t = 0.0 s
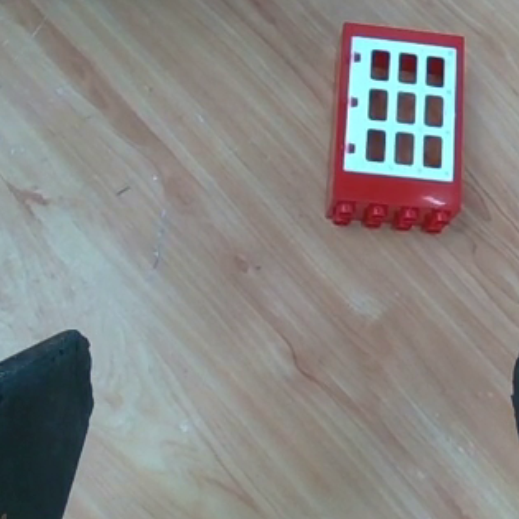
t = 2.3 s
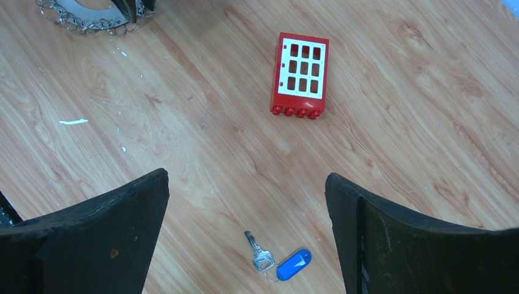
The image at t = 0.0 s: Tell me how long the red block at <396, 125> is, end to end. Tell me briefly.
10.0 cm end to end.
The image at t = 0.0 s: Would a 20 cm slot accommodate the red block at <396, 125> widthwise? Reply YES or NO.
YES
